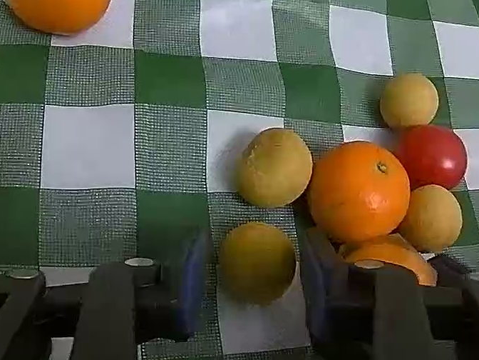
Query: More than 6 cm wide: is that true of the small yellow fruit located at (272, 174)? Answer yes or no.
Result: No.
